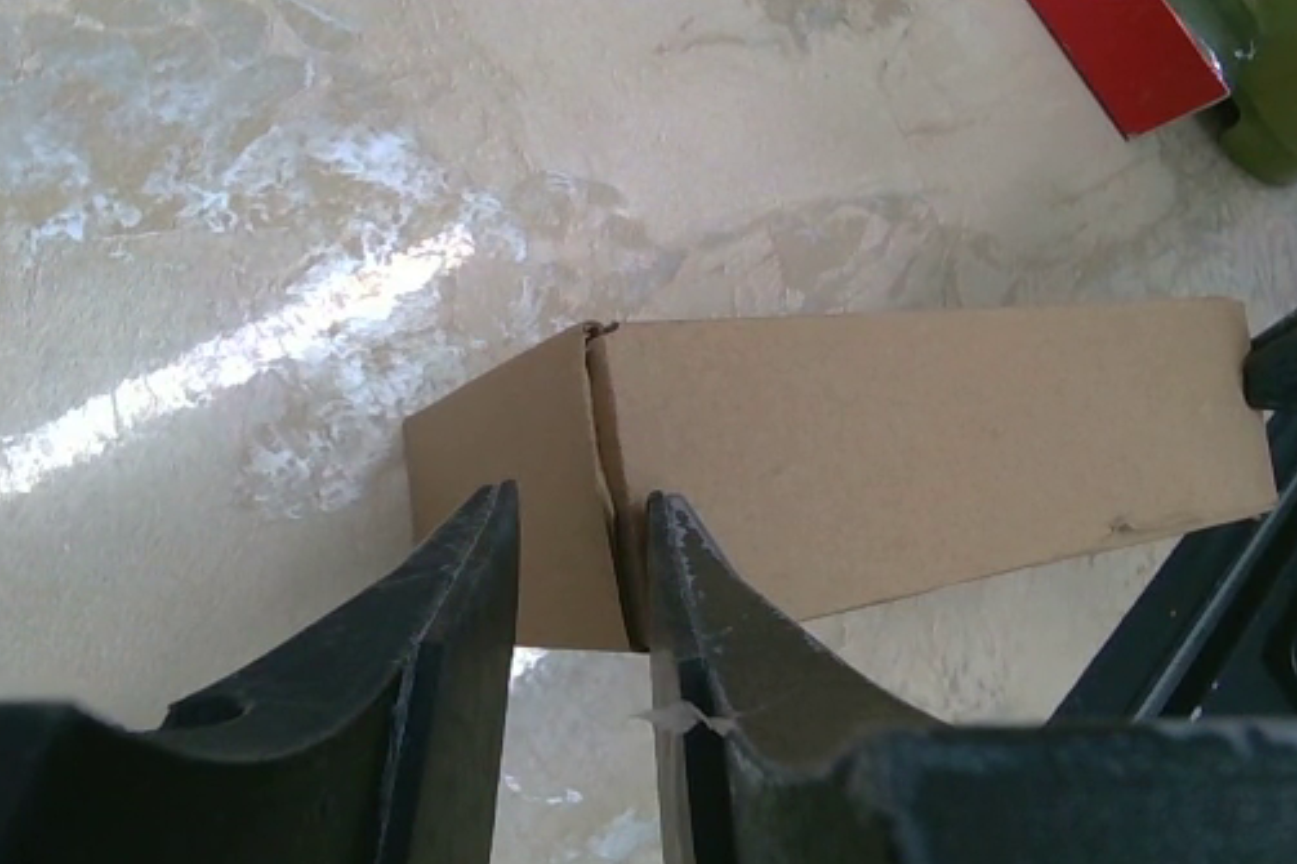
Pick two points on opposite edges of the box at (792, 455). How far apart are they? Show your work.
Real size ≈ 19.3 cm
Endpoints: (416, 521), (1242, 378)
Apparent size = sqrt((1242 - 416)^2 + (521 - 378)^2) = 838 px
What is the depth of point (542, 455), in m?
0.167
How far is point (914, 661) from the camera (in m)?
0.287
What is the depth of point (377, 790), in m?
0.068
